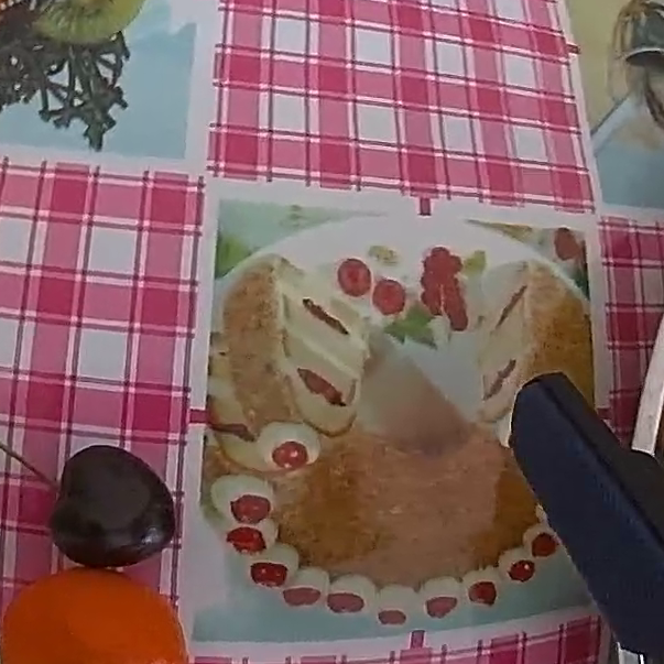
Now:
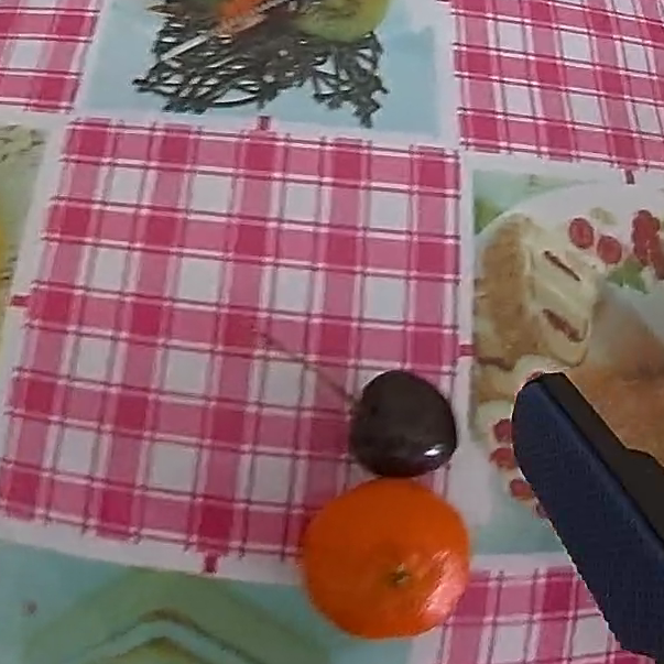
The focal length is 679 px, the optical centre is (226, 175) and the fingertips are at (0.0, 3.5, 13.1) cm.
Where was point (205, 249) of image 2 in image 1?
out of view
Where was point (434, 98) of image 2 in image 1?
[184, 113]
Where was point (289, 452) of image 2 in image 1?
out of view
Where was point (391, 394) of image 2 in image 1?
[94, 474]
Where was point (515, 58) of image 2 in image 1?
[293, 62]
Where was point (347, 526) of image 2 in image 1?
[38, 621]
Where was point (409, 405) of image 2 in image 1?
[113, 488]
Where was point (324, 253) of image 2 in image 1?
[35, 300]
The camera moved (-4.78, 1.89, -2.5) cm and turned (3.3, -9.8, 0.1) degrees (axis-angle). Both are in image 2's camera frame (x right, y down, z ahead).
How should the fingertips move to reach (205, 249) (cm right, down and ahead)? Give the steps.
Match in image 1: out of view, so can't triangulate
Depth ≈ 19.6 cm
Right of the camera = (x − centre x) × depth ÷ focal length = (205 − 226) × 19.6 ÷ 679 = -0.6 cm
Down from the camera = (y − centre y) × depth ÷ focal length = (249 − 175) × 19.6 ÷ 679 = 2.1 cm
From the fingertips = (right, down, depth) − fingertips = (-0.6, 2.1, 19.6) − (0.0, 3.5, 13.1) = (-0.6, -1.4, 6.5) cm
Is that point where the fingertips would close? no
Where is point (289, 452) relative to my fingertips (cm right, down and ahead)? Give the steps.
Match in image 1: out of view, so can't triangulate
Depth ≈ 17.0 cm
Right of the camera ≈ 1.7 cm
Down from the camera ≈ 7.4 cm
From the fingertips = (right, down, depth) − fingertips = (1.7, 7.4, 17.0) − (0.0, 3.5, 13.1) = (1.7, 3.9, 3.9) cm
Is that point where the fingertips would close? no
